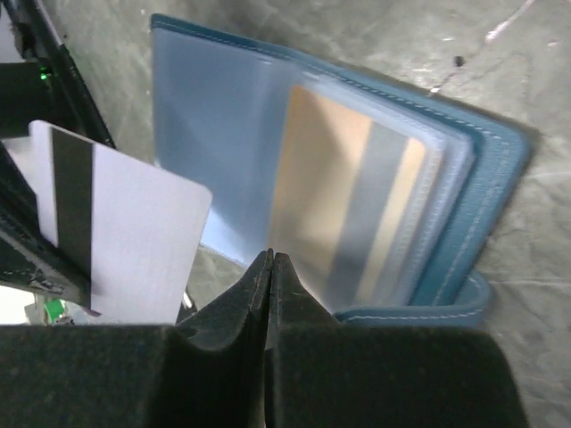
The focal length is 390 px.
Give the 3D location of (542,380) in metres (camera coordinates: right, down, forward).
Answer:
(0.072, 0.047, 0.107)

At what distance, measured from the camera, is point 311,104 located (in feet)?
0.416

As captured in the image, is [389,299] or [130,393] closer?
[130,393]

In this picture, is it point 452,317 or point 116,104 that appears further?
point 116,104

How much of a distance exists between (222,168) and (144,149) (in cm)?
12.2

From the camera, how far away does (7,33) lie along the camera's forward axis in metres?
0.391

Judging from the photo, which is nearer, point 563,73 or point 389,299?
point 563,73

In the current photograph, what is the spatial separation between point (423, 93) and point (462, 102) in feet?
0.039

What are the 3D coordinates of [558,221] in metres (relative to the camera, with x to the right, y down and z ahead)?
(0.067, 0.002, 0.094)

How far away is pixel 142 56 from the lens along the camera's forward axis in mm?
229

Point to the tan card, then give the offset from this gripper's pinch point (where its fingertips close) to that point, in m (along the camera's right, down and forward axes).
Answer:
(321, 196), offset (0.017, -0.024, -0.016)

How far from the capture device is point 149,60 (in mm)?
224

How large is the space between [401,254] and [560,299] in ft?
0.135

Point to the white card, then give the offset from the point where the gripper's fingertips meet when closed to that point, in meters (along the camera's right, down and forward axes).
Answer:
[126, 250], offset (-0.050, -0.005, -0.015)

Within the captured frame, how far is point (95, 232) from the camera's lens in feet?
0.430

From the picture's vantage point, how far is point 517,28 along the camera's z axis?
8.9 centimetres

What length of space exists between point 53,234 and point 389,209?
114 mm

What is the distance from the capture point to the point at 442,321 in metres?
0.100

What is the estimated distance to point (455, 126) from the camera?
99 mm
